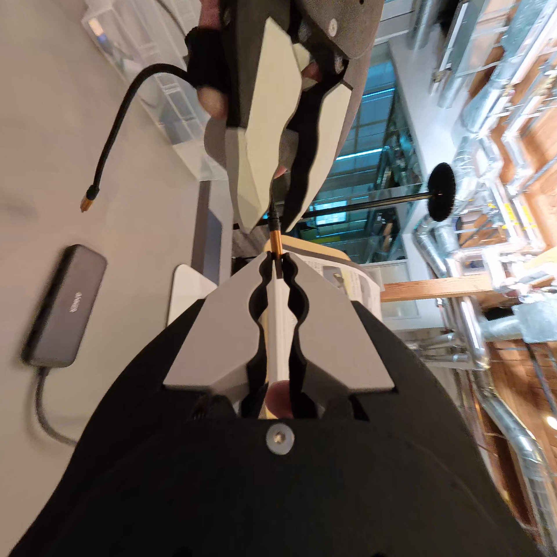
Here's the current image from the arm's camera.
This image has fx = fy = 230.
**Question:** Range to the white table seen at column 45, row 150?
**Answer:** 9.1 inches.

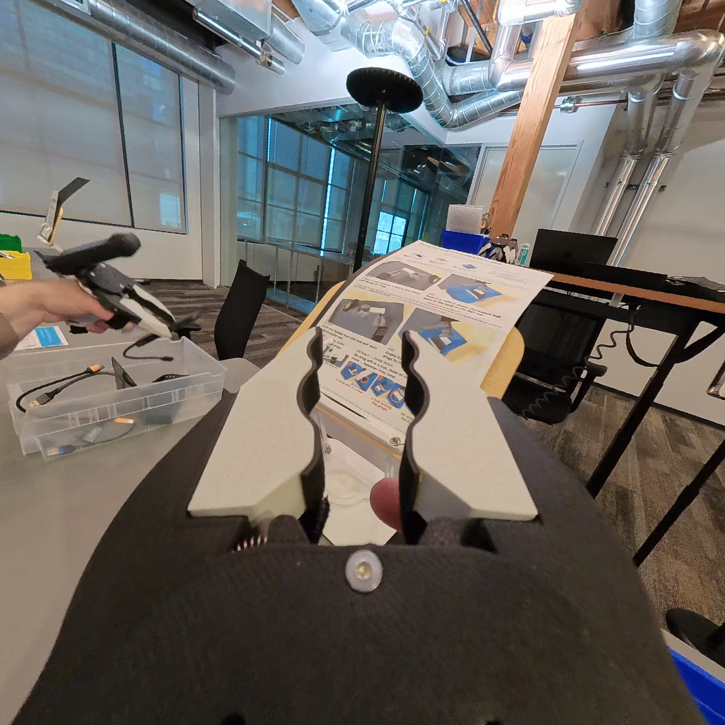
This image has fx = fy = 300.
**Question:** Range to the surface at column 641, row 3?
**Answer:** 68.3 inches.

